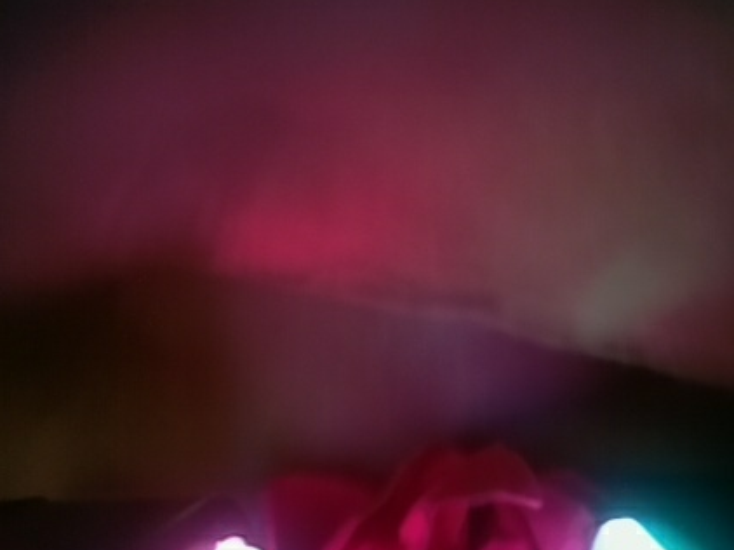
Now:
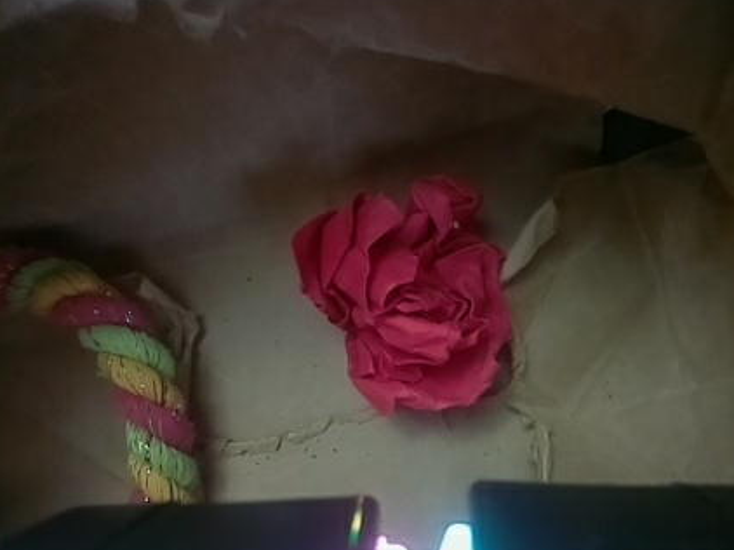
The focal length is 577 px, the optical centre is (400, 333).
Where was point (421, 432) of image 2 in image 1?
out of view
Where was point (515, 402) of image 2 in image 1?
out of view
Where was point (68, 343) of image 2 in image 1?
out of view
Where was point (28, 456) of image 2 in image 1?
out of view
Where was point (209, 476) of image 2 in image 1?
out of view
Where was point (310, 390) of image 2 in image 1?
out of view
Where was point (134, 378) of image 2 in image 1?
out of view
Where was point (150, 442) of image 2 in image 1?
out of view
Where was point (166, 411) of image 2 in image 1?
out of view
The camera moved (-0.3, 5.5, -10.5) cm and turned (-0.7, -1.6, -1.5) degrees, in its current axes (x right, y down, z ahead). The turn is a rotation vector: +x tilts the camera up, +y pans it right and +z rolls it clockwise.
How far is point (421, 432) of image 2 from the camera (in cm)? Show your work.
Same point in image 1: out of view, so can't triangulate
Depth by eye ≈ 17.4 cm
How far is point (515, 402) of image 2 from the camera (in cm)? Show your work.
Same point in image 1: out of view, so can't triangulate
Depth by eye ≈ 17.4 cm
